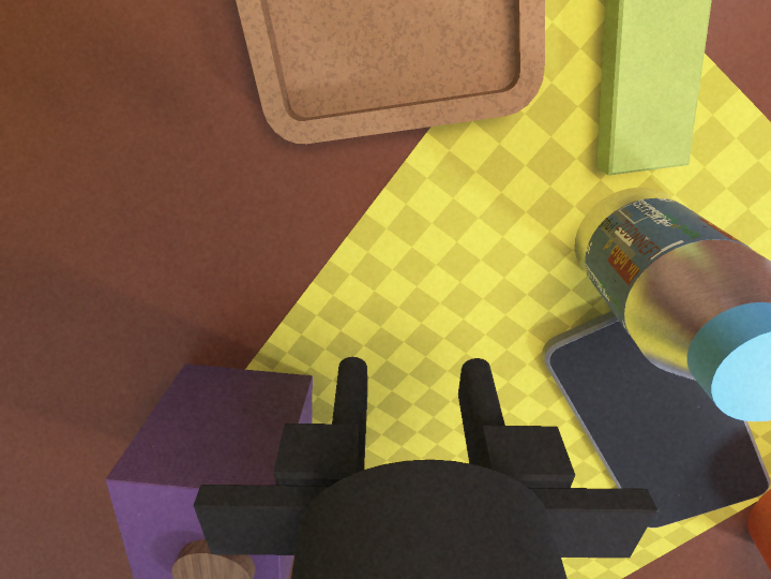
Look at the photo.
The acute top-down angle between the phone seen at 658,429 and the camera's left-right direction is 58°.
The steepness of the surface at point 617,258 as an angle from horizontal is 90°.
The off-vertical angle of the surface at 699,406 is 90°.
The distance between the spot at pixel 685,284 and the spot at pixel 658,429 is 14.0 centimetres.
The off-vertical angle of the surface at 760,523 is 5°.
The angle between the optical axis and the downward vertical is 28°.
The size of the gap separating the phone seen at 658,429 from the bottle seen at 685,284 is 0.7 centimetres.
